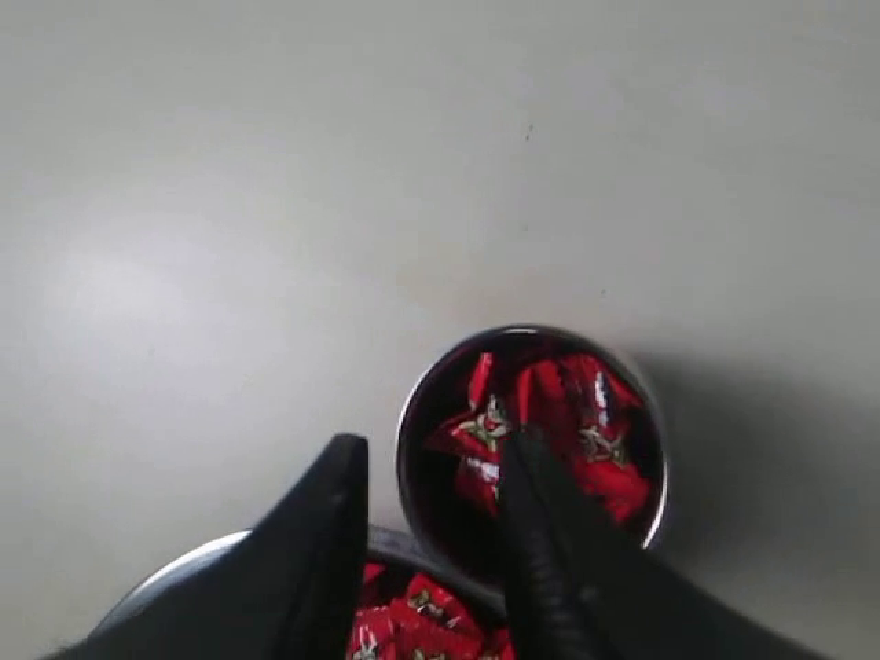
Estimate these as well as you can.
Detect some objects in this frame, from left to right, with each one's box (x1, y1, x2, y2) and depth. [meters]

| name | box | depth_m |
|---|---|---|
| metal bowl | [92, 527, 505, 635] | 0.210 |
| metal bowl | [396, 324, 668, 590] | 0.174 |
| red wrapped candy | [404, 573, 481, 638] | 0.217 |

